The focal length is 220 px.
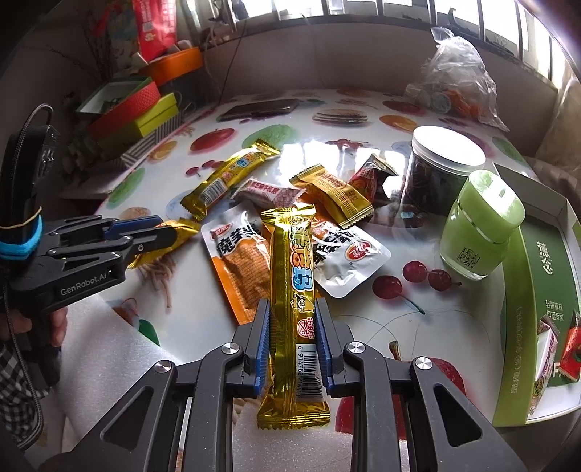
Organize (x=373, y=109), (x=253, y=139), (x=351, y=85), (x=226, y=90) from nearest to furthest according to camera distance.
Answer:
1. (x=253, y=139)
2. (x=373, y=109)
3. (x=351, y=85)
4. (x=226, y=90)

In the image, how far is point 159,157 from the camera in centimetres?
35.4

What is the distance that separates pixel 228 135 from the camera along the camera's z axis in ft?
1.11

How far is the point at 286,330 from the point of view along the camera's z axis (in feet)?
0.34

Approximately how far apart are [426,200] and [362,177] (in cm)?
6.2

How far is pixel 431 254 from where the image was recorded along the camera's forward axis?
0.15 m

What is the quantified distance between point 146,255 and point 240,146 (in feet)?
0.70

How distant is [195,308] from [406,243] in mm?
168

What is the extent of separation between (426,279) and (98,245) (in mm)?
226

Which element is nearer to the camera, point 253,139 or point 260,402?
point 260,402

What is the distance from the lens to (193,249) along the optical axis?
190 mm

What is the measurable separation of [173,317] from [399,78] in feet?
2.14

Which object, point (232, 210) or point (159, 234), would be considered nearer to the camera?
point (159, 234)

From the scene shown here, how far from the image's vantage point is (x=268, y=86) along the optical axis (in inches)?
20.32

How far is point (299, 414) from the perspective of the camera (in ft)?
0.28

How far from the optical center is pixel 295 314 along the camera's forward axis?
10.5 centimetres

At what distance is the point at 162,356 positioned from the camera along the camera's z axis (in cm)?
12.8

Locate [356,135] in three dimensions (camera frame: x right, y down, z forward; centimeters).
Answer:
(9.2, -15.3, 27.2)

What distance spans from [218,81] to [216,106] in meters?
0.11

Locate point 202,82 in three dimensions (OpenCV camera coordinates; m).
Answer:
(-0.276, -0.524, 0.527)

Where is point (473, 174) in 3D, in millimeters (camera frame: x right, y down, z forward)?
(118, -47, 102)

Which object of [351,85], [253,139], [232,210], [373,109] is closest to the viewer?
[232,210]
